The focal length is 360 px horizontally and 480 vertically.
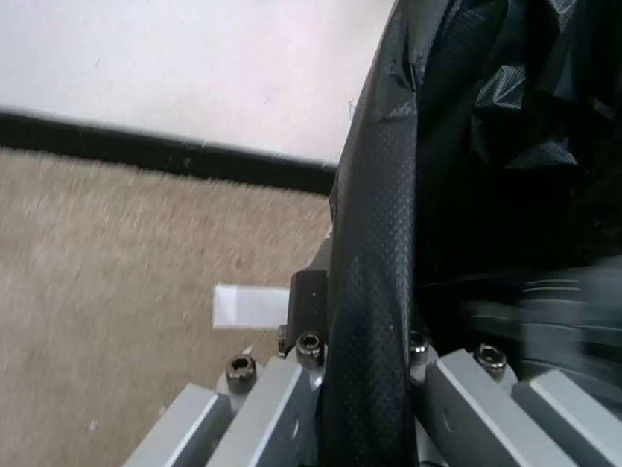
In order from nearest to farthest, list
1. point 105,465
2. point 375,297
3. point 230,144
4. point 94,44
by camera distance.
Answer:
point 375,297 < point 105,465 < point 94,44 < point 230,144

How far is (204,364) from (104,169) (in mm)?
293

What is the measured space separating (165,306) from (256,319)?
0.394 feet

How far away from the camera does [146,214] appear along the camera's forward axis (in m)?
0.54

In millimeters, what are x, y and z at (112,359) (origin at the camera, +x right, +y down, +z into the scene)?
(-234, 112, 429)

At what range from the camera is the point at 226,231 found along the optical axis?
566 millimetres

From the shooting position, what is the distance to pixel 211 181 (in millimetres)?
608

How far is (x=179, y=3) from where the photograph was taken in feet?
1.48

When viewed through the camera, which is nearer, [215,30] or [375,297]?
[375,297]

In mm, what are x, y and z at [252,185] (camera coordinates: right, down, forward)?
(-100, -62, 623)

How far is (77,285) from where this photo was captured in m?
0.46

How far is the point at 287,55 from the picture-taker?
506 millimetres

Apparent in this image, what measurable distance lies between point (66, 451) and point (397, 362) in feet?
1.36

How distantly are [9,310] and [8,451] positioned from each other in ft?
0.42

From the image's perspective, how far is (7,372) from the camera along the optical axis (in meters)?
0.39

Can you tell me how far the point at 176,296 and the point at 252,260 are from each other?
0.12 meters

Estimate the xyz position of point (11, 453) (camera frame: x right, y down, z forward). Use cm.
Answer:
(-29.8, 16.4, 36.2)

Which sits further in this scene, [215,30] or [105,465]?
[215,30]

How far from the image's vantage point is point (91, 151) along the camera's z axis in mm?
552

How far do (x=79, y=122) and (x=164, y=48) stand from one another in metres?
0.16

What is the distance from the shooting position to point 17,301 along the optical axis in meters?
0.43

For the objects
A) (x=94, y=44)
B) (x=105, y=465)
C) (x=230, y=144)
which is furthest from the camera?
(x=230, y=144)

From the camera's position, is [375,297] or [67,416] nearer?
[375,297]
